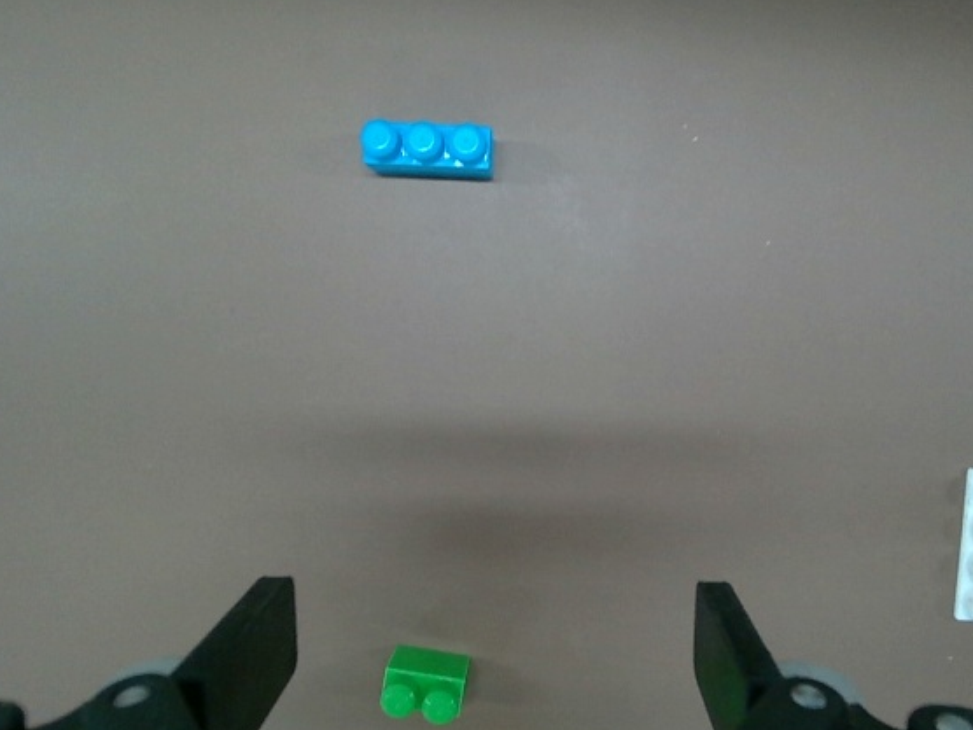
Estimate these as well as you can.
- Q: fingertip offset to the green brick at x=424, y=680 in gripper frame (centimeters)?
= 8.0 left, 23.0 down, 33.5 forward
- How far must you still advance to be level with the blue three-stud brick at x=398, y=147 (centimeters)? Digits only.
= 34.3
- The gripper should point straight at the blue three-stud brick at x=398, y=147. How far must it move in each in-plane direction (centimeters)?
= 9.4 left, 17.1 up
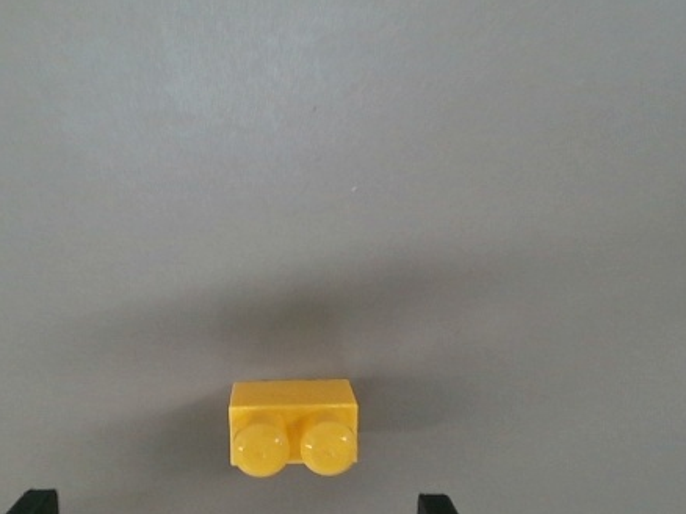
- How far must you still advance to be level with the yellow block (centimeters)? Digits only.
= 12.7
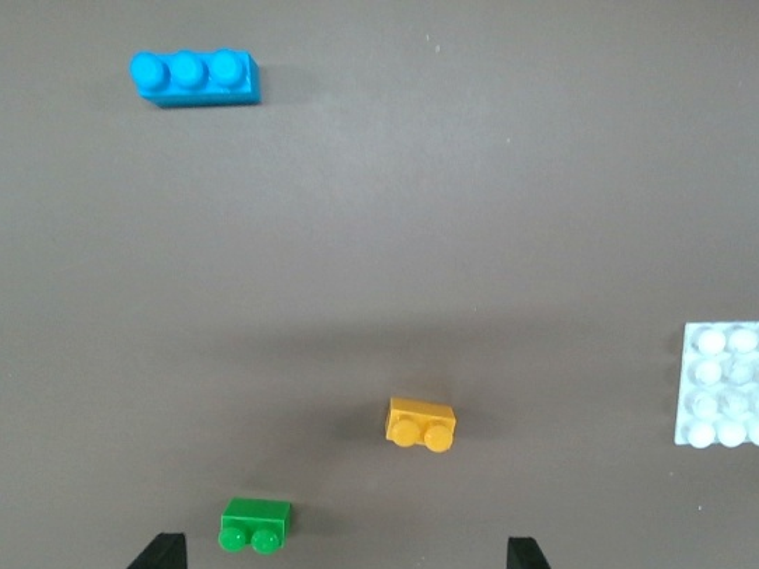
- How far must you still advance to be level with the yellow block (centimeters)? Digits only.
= 34.6
